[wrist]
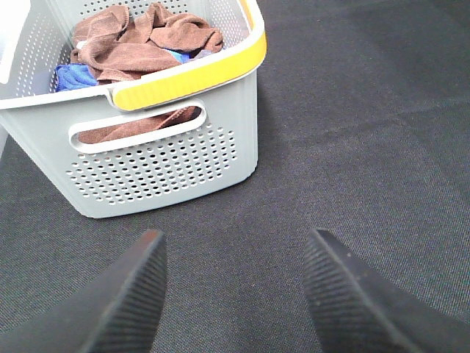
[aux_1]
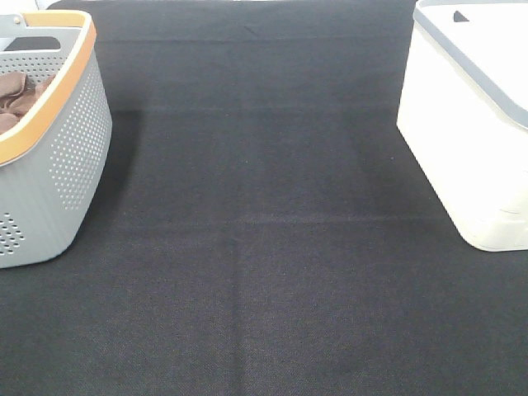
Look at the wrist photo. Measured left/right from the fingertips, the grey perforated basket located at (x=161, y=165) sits 3 inches to the left.
